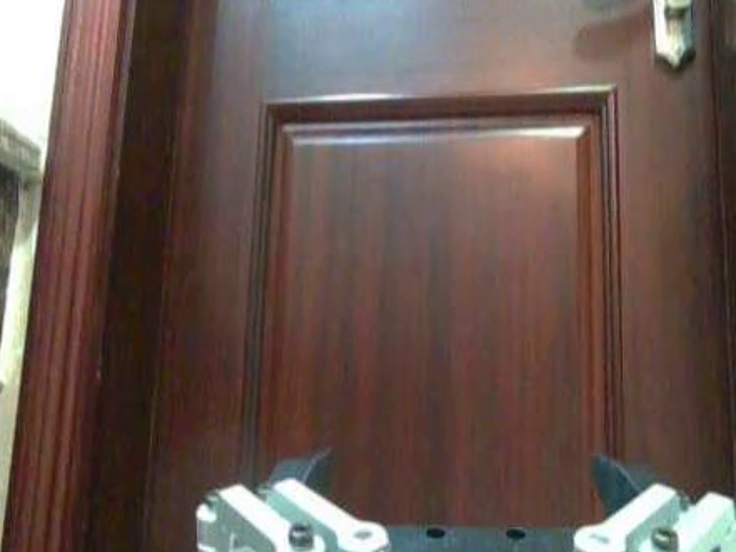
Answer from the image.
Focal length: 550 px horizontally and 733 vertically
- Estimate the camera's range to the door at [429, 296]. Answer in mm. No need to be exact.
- about 626 millimeters
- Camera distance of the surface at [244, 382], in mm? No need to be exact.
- about 663 millimeters
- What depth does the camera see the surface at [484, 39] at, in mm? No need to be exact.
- about 657 millimeters
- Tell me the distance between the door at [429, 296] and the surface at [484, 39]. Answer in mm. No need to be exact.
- about 252 millimeters
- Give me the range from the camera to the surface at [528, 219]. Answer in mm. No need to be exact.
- about 610 millimeters
